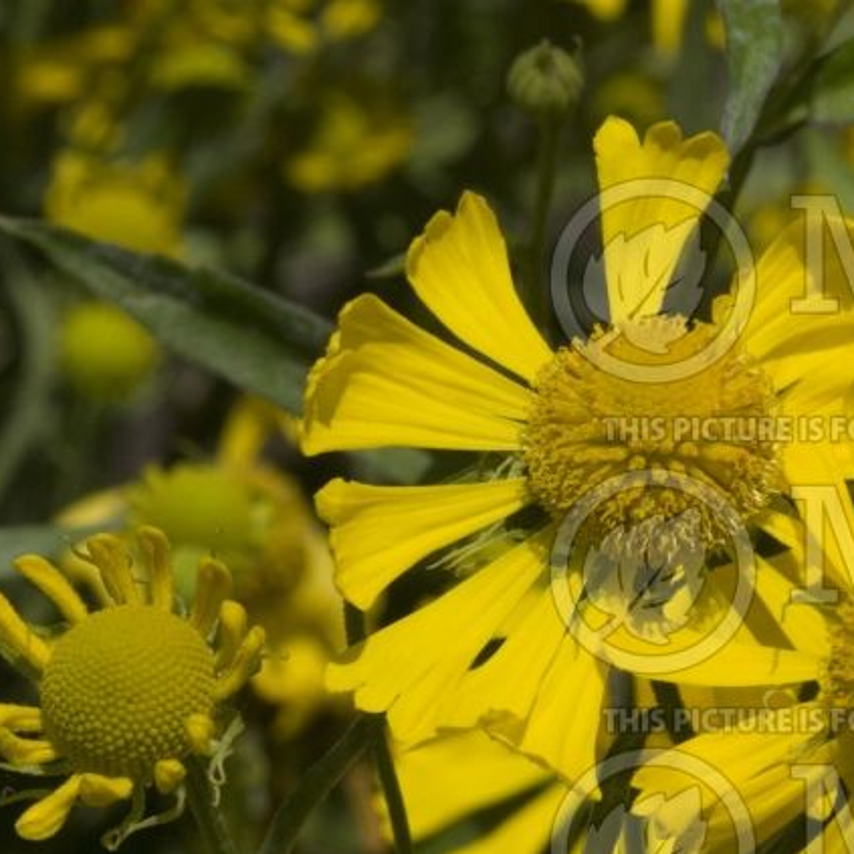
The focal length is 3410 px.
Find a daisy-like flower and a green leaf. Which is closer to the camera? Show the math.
Daisy-like flower: at (564, 453), depth ≈ 22.1 cm
Green leaf: at (192, 311), depth ≈ 24.9 cm
Depths: 22.1 < 24.9
Closer: daisy-like flower
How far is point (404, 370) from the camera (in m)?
0.227
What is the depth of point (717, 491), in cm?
22.0
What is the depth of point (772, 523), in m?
0.221
